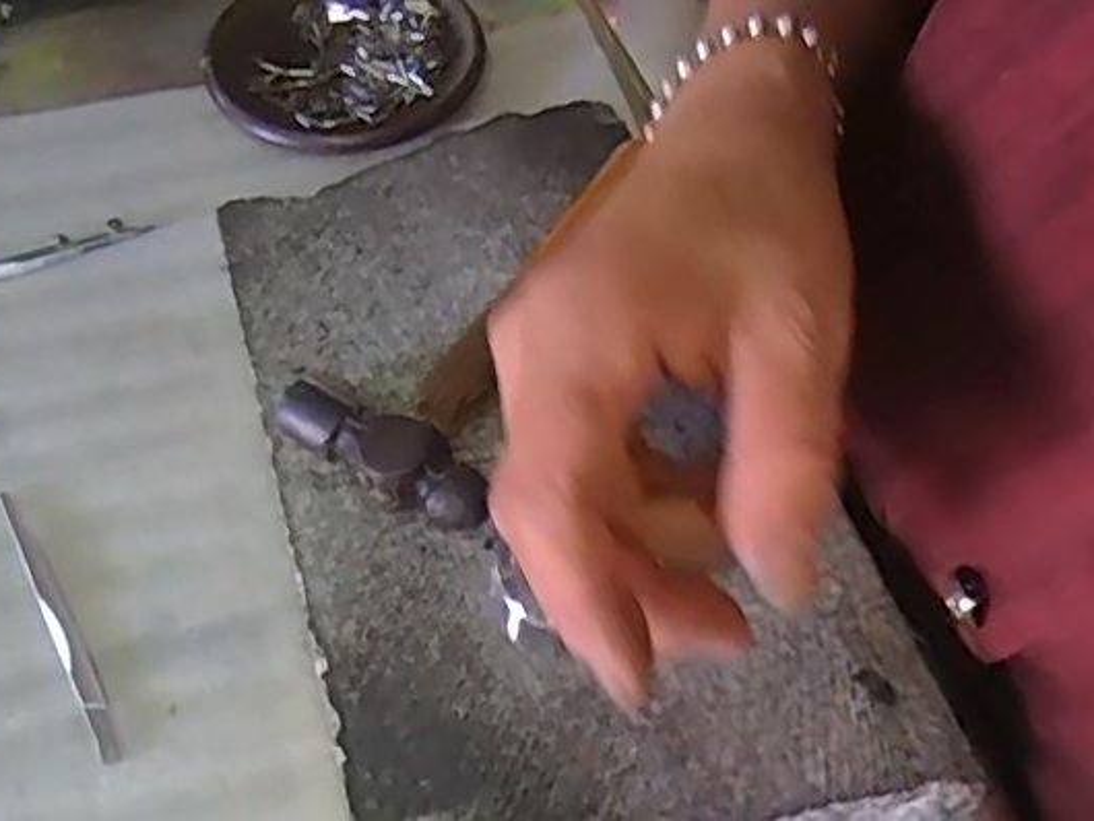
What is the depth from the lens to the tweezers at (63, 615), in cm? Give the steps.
Edge pixels: (7, 492), (119, 760)
Actual size parallel to the image plane ≈ 9.2 cm
Size in the image = √((119 − 7)² + (760 − 492)²) = 290 px
Focal length ≈ 1160 px
Depth = focal length × actual size ÷ size in the image = 1160 × 9.2 ÷ 290 = 36.8 cm
